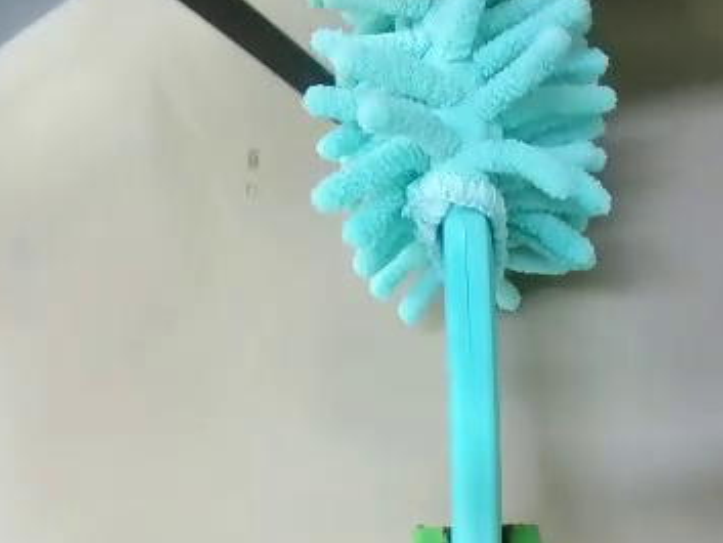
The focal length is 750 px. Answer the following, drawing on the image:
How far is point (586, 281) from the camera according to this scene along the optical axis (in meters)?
0.214

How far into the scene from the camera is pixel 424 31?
15.9 cm

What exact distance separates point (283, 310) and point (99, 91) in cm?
23.4

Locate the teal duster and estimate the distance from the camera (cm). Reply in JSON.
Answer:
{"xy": [461, 113], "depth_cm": 15.3}

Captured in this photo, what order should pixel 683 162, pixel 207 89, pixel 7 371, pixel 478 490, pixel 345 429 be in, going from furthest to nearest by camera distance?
pixel 7 371, pixel 207 89, pixel 345 429, pixel 683 162, pixel 478 490

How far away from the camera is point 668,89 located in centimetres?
21.4

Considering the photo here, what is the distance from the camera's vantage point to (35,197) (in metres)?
0.448

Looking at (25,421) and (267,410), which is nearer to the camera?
(267,410)

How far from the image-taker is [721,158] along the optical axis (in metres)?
0.197

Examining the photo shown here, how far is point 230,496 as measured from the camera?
0.913 ft

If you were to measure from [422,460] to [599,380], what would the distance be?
6.3 centimetres

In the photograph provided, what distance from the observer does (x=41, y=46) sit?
1.694ft

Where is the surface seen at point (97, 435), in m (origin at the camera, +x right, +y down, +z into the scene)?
(-0.130, 0.077, 0.343)

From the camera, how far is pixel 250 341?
292 millimetres

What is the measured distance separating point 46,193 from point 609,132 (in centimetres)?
35.0

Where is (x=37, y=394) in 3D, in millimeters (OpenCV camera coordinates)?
(-182, 64, 388)

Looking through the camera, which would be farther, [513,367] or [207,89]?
[207,89]

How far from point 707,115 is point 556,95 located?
7.8cm
